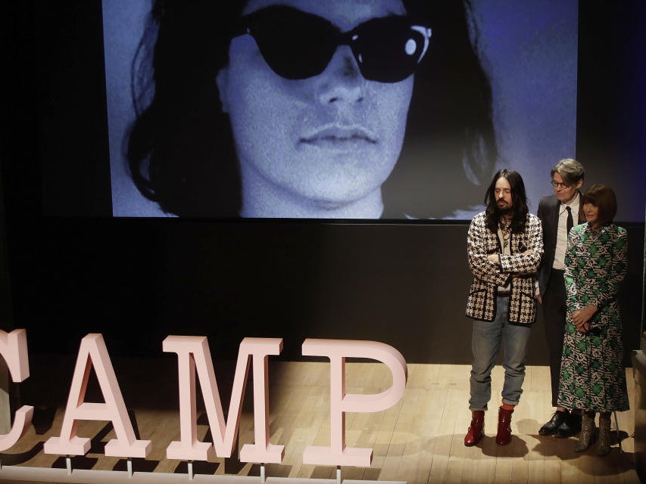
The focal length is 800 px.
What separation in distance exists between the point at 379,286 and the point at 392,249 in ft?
0.98

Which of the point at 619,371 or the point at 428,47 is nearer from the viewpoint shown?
the point at 619,371

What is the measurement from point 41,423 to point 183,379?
167 cm

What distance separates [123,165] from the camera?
6038 millimetres

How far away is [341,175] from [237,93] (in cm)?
98

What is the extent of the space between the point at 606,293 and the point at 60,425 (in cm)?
327

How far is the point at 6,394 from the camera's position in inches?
180

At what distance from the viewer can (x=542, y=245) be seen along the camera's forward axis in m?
4.23

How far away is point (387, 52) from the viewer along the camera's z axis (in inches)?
222

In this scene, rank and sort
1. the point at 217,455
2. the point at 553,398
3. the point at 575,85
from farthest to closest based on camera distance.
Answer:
the point at 575,85
the point at 553,398
the point at 217,455

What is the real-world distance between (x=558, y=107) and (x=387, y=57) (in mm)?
1236

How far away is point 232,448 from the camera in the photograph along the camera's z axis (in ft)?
12.2

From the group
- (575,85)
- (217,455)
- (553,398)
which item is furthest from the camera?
(575,85)

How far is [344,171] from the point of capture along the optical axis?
228 inches

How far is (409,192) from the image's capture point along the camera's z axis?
18.9 feet

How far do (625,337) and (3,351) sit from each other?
4.07m

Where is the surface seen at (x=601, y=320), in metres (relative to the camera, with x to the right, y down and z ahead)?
(1.42, 0.40, 4.08)

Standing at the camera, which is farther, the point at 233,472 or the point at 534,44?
the point at 534,44

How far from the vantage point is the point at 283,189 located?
5.89 metres

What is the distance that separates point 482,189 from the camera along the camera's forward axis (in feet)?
18.6

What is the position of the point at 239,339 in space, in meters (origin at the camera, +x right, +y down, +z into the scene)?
(-0.64, 0.75, 6.12)

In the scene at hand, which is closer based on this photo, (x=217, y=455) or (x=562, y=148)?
(x=217, y=455)

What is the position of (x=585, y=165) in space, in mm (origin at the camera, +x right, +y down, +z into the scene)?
(1809, -531, 5526)
